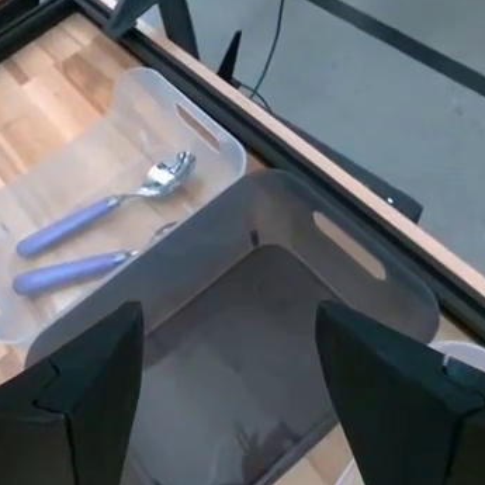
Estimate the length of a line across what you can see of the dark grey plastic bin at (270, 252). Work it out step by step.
Real span: about 15.7 cm
Edge pixels: (160, 242), (317, 440)
Span in the image = sqrt((317 - 160)^2 + (440 - 242)^2) = 253 px
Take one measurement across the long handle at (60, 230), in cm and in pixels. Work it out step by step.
Real span: about 9.8 cm
Edge pixels: (17, 252), (123, 199)
Span in the image = sqrt((123 - 17)^2 + (252 - 199)^2) = 119 px
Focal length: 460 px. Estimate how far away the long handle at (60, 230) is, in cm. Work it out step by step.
Depth = focal length * real span / span in the image = 460 * 9.8 / 119 = 37.9 cm
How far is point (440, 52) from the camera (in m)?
1.47
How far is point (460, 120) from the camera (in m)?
1.34
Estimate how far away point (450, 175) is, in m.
1.26
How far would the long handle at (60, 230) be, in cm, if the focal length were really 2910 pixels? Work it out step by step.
Depth = focal length * real span / span in the image = 2910 * 9.8 / 119 = 239.6 cm
